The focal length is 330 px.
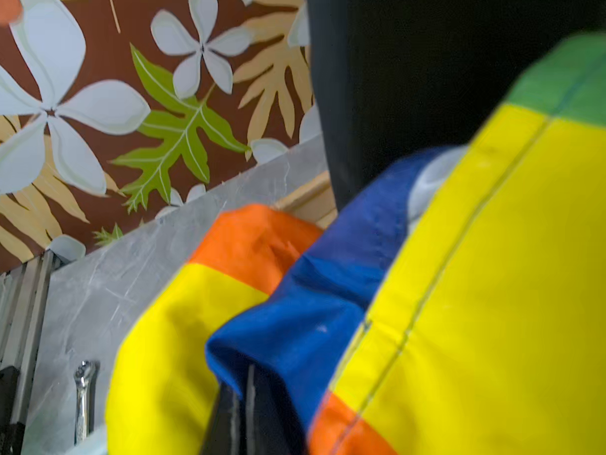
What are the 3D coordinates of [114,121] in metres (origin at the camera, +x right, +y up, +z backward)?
(-0.281, 0.147, -0.445)

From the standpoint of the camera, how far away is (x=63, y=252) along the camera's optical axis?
507 mm

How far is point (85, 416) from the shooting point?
29.8 cm

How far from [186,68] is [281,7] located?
0.552 ft

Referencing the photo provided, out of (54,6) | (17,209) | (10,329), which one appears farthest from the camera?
(17,209)

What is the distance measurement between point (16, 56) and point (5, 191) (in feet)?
0.610

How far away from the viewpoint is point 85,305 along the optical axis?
0.401 metres

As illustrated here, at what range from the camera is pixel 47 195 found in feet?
1.466

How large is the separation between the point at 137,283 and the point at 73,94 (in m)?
0.258

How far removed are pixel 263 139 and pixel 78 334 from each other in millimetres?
409

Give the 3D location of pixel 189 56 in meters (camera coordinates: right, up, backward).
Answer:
(-0.167, 0.235, -0.457)

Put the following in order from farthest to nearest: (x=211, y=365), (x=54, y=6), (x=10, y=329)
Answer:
(x=10, y=329), (x=54, y=6), (x=211, y=365)

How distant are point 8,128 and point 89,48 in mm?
152

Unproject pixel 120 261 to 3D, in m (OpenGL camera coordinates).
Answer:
(-0.266, -0.047, -0.447)

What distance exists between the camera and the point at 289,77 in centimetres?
56.2

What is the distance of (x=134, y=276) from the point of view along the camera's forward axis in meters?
0.422

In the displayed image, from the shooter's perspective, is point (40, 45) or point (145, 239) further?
point (145, 239)

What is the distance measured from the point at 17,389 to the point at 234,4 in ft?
1.760

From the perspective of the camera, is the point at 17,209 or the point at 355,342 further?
the point at 17,209

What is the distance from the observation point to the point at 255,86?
0.538m

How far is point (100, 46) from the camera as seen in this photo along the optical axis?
387 mm

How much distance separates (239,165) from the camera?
0.602 m

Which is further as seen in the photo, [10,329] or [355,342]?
[10,329]
